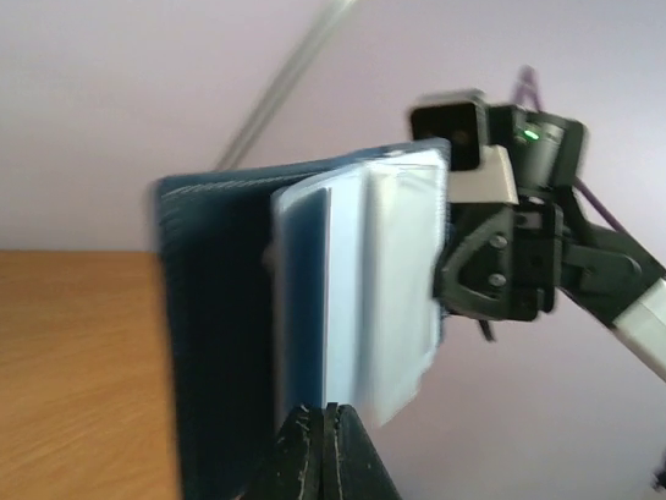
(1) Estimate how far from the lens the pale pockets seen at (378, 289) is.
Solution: 17 centimetres
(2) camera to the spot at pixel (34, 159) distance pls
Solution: 60 centimetres
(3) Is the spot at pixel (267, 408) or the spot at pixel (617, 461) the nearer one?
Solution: The spot at pixel (267, 408)
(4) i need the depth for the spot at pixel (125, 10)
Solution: 57 centimetres
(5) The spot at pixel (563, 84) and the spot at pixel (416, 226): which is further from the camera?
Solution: The spot at pixel (563, 84)
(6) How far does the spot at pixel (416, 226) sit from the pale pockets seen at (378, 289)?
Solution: 4 centimetres
